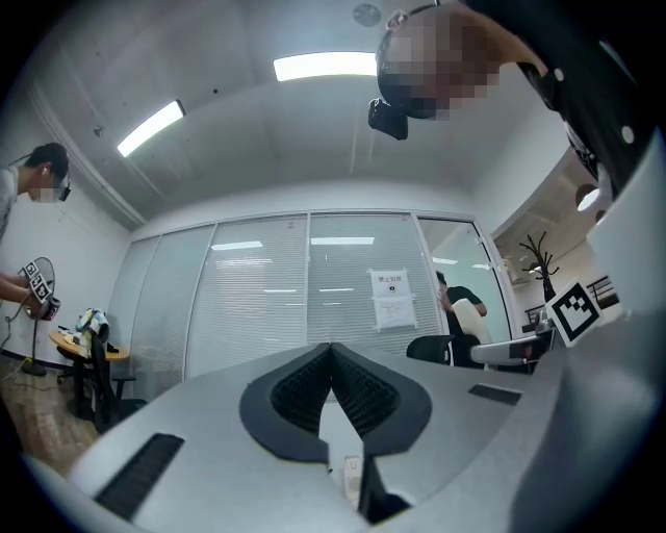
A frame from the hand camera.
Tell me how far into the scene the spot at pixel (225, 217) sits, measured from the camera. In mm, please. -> 1602 millimetres
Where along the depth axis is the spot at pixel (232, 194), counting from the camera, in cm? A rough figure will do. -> 181 centimetres
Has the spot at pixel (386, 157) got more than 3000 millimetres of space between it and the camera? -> nope
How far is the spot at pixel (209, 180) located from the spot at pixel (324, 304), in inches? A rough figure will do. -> 111 inches
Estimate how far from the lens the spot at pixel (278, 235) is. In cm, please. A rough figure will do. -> 144 centimetres
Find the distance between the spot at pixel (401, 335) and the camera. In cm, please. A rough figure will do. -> 99 centimetres
